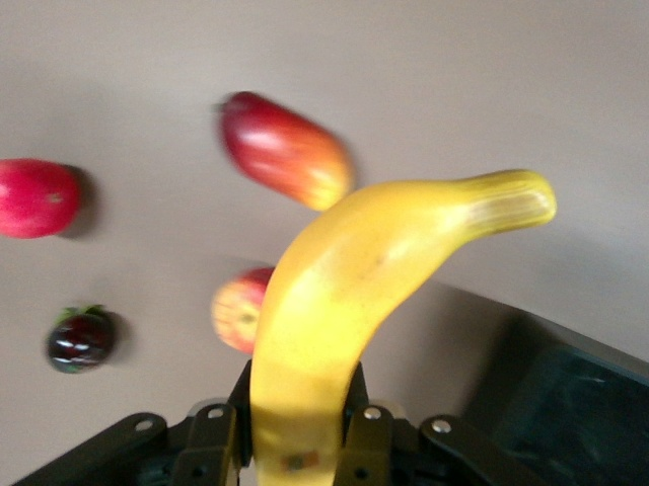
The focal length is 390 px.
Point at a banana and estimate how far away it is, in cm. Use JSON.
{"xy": [344, 293], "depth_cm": 11.6}
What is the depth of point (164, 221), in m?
0.377
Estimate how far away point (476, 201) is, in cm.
11.7
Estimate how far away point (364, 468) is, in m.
0.087
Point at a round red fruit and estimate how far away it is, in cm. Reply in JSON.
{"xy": [37, 196], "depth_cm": 33.3}
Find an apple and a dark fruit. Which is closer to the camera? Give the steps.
Apple: pixel (238, 308), depth ≈ 31.3 cm
Dark fruit: pixel (81, 337), depth ≈ 36.8 cm
Compare the depths: 31.3 < 36.8
Closer: apple
